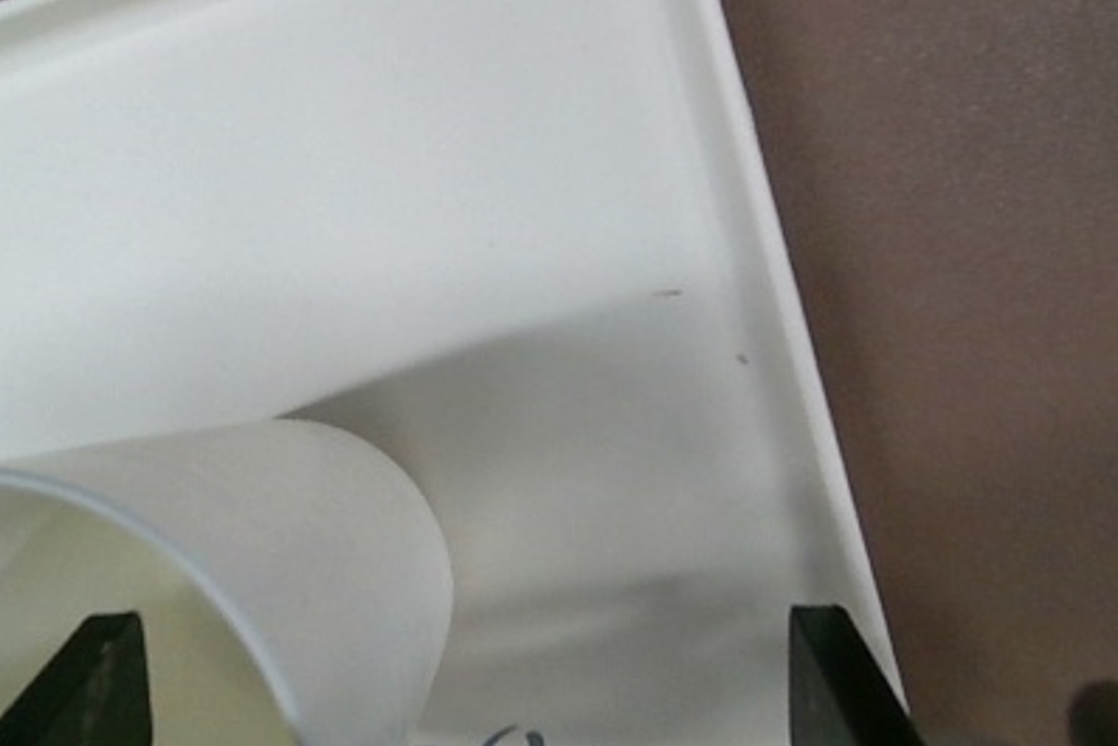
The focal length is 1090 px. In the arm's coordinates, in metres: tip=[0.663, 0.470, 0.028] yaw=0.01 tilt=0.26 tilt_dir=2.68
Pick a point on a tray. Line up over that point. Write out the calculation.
Tray: pixel (339, 142)
Spot straight below the gripper: (467, 626)
Offset right in the picture ≈ -0.029 m
Offset up in the picture ≈ 0.076 m
Picture right, in the arm's axes = (cos(yaw), sin(yaw)) = (cos(0.01), sin(0.01)) = (1.000, 0.010)
Picture up, in the arm's axes = (-sin(yaw), cos(yaw)) = (-0.010, 1.000)
Move = offset right * picture right + offset up * picture up = -0.029 * (1.000, 0.010) + 0.076 * (-0.010, 1.000) = (-0.030, 0.076) m
New position = tip + move = (0.663, 0.470) + (-0.030, 0.076) = (0.633, 0.546) m
Length of the move = sqrt((-0.030)^2 + 0.076^2) = 0.082 m
Lined up already (within 0.02 m)? 0.082 >= 0.02, so no
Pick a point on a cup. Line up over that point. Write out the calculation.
Cup: pixel (237, 578)
Spot straight below the gripper: (467, 626)
Offset right in the picture ≈ -0.012 m
Offset up in the picture ≈ 0.021 m
Picture right, in the arm's axes = (cos(yaw), sin(yaw)) = (cos(0.01), sin(0.01)) = (1.000, 0.010)
Picture up, in the arm's axes = (-sin(yaw), cos(yaw)) = (-0.010, 1.000)
Move = offset right * picture right + offset up * picture up = -0.012 * (1.000, 0.010) + 0.021 * (-0.010, 1.000) = (-0.012, 0.021) m
New position = tip + move = (0.663, 0.470) + (-0.012, 0.021) = (0.651, 0.491) m
Length of the move = sqrt((-0.012)^2 + 0.021^2) = 0.024 m
Lined up already (within 0.02 m)? 0.024 >= 0.02, so no
